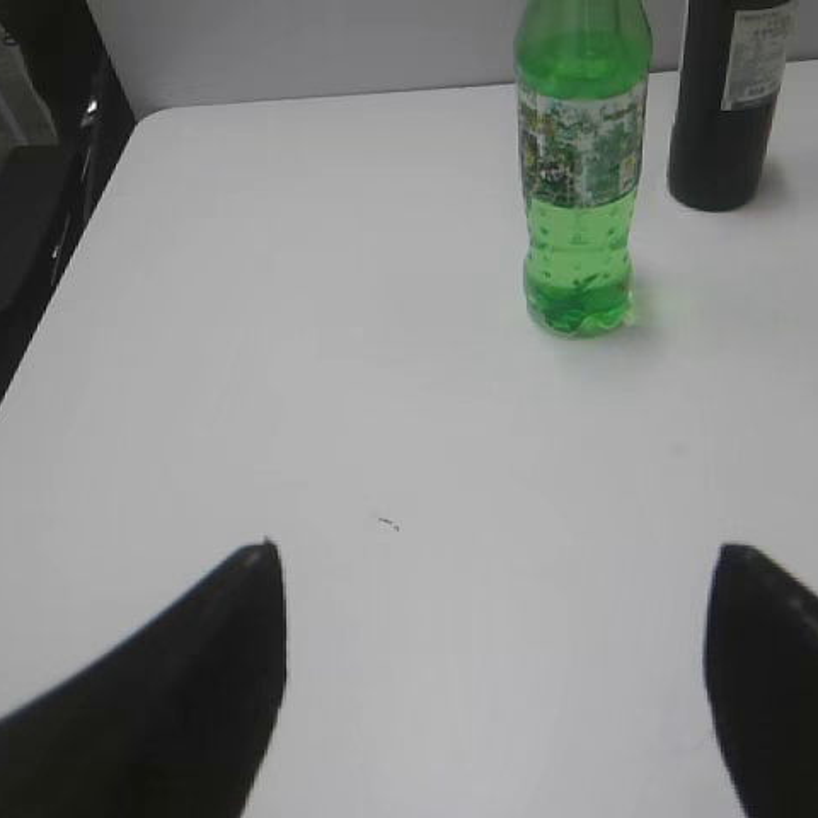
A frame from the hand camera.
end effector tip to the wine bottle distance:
0.442 m
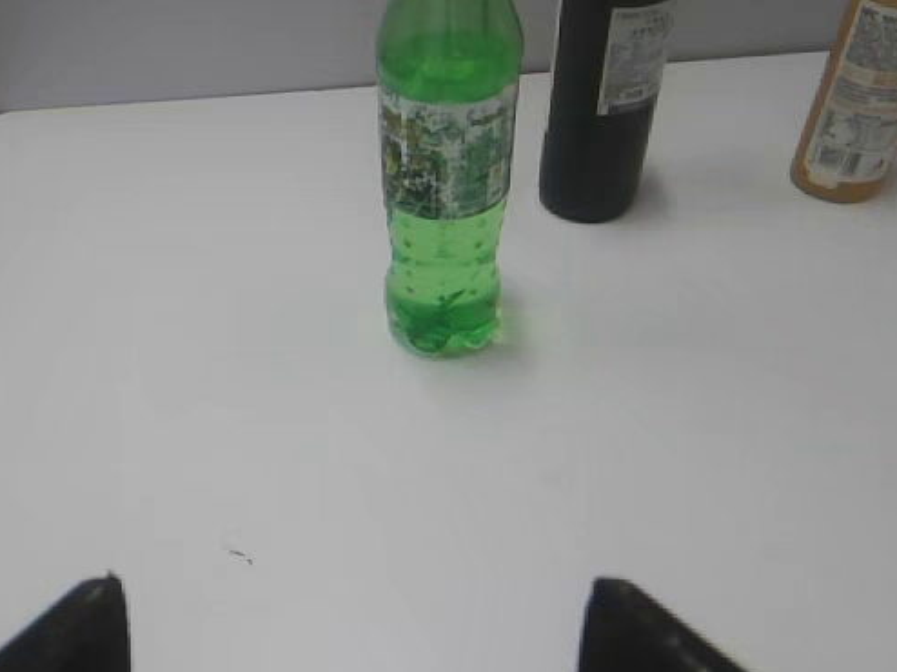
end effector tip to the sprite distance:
0.302 m
